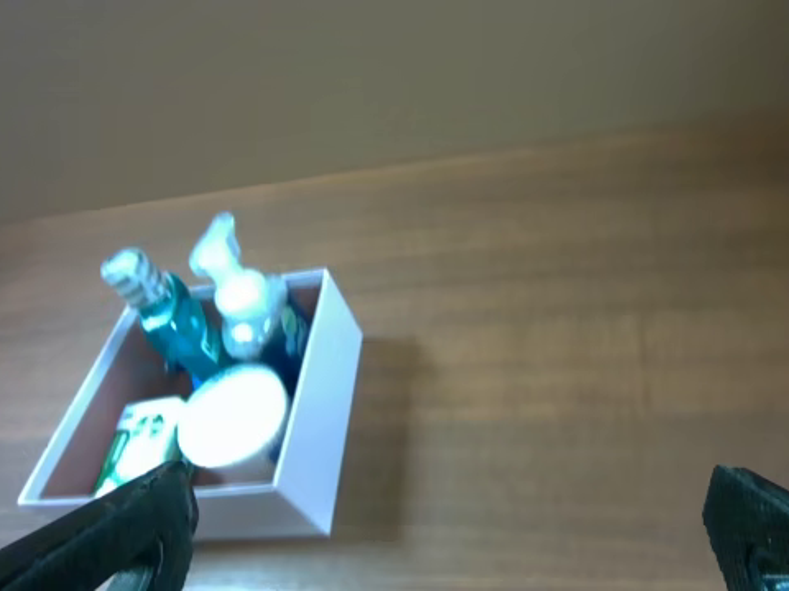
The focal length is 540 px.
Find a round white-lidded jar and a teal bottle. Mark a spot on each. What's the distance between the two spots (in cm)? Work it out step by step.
Round white-lidded jar: pixel (232, 421), depth ≈ 38.2 cm
Teal bottle: pixel (181, 334), depth ≈ 39.6 cm
Difference across the image ≈ 7.6 cm
Depth difference = 39.6 - 38.2 = 1.4 cm
Distance = sqrt(difference across the image^2 + depth difference^2) = sqrt(7.6^2 + 1.4^2) = 7.7 cm
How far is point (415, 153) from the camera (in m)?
0.70
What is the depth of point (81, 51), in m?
0.61
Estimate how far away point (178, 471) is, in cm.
8.9
